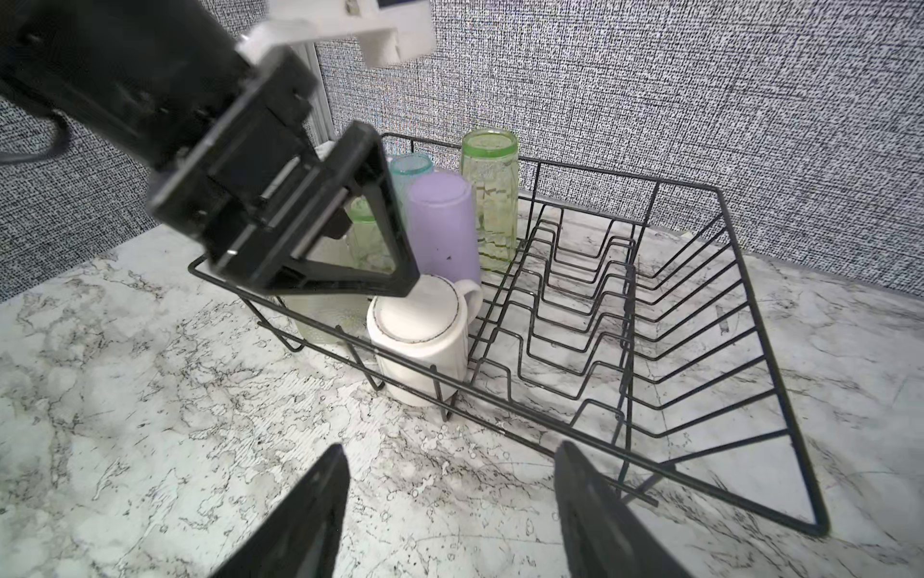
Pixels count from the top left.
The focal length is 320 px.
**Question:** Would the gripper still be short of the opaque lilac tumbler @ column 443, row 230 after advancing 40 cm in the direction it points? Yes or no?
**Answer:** No.

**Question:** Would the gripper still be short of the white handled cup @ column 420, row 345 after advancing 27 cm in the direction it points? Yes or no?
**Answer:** No.

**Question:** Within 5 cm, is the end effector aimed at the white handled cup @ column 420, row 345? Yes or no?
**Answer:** No.

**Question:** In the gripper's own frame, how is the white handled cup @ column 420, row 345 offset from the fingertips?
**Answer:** Left: 1.8 cm; down: 6.3 cm; forward: 13.2 cm.

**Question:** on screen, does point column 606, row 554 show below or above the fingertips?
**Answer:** Below.

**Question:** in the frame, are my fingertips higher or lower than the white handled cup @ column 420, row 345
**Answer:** Lower.

